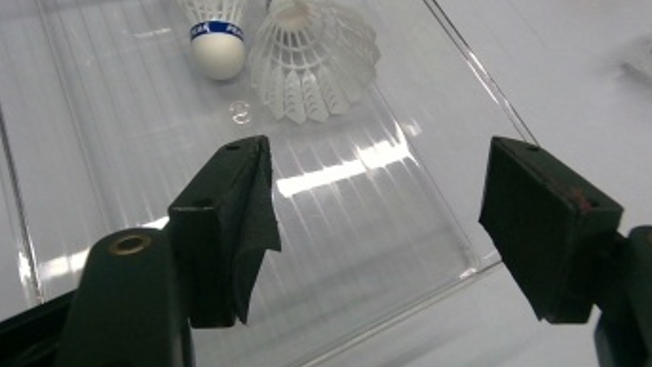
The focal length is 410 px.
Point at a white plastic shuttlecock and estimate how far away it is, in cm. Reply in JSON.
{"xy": [314, 56], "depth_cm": 22.5}
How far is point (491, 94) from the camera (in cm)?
25.0
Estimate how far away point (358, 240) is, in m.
0.199
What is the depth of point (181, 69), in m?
0.221
